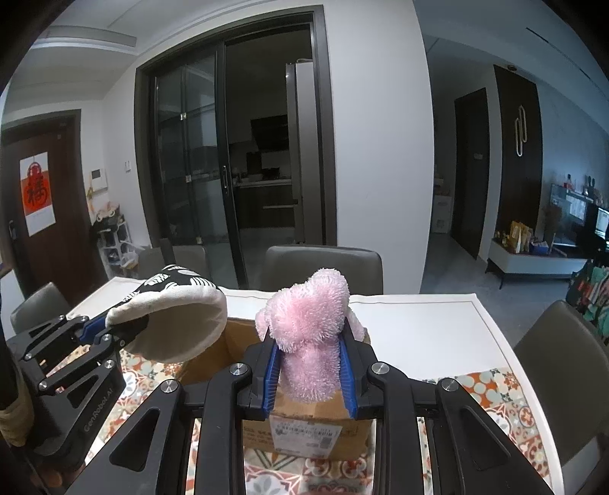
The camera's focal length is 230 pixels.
As the crow flies, the printed label at (306, 432) to pixel (262, 176) is 371.1 centimeters.
As the crow flies, pixel (384, 83) to pixel (351, 152) is 47.2 centimeters.
As the crow flies, pixel (282, 106) to pixel (394, 133) is 245.8 centimeters.
